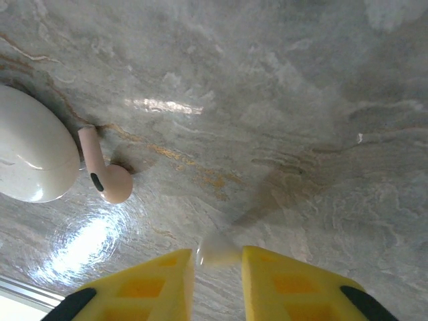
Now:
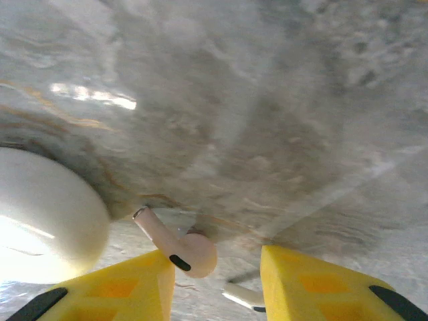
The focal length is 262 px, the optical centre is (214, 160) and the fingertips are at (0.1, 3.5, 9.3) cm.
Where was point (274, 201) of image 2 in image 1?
[200, 123]
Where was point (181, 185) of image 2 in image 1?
[122, 112]
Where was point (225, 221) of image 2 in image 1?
[167, 150]
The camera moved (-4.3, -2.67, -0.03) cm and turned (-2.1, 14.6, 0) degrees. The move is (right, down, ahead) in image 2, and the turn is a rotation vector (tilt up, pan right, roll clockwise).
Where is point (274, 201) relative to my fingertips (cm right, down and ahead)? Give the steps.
Same point in image 1: (200, 123)
Lens distortion: small
Corrected for the turn = (200, 123) rotated by (2.1, -14.6, 0) degrees = (130, 111)
Parallax in x = 130 - 274 = -144 px
Pixels from centre = 130 - 214 = -84 px
Depth = (focal length * move right - pixels from centre * move ahead) / parallax = (262 * (-4.3) - (-84) * (-0.03)) / (-144) = (-1126.6 - 2.52) / (-144) = -1129.12 / (-144) = 7.8 cm
Right of the camera = (x - centre x) * depth / focal length = (274 - 214) * 7.8 / 262 = 1.8 cm
Down from the camera = (y - centre y) * depth / focal length = (201 - 160) * 7.8 / 262 = 1.2 cm
From the fingertips = (right, down, depth) - fingertips = (1.8, 1.2, 7.8) - (0.1, 3.5, 9.3) = (1.7, -2.3, -1.5) cm
Between the fingers? no
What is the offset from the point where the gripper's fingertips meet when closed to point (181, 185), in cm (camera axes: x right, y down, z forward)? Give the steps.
Same point in image 1: (122, 112)
Lens distortion: small
Corrected for the turn = (122, 112) rotated by (2.1, -14.6, 0) degrees = (36, 95)
Parallax in x = 36 - 181 = -145 px
Pixels from centre = 36 - 214 = -178 px
Depth = (focal length * move right - pixels from centre * move ahead) / parallax = (262 * (-4.3) - (-178) * (-0.03)) / (-145) = (-1126.6 - 5.34) / (-145) = -1131.94 / (-145) = 7.8 cm
Right of the camera = (x - centre x) * depth / focal length = (181 - 214) * 7.8 / 262 = -1.0 cm
Down from the camera = (y - centre y) * depth / focal length = (185 - 160) * 7.8 / 262 = 0.7 cm
From the fingertips = (right, down, depth) - fingertips = (-1.0, 0.7, 7.8) - (0.1, 3.5, 9.3) = (-1.1, -2.8, -1.5) cm
Between the fingers? no
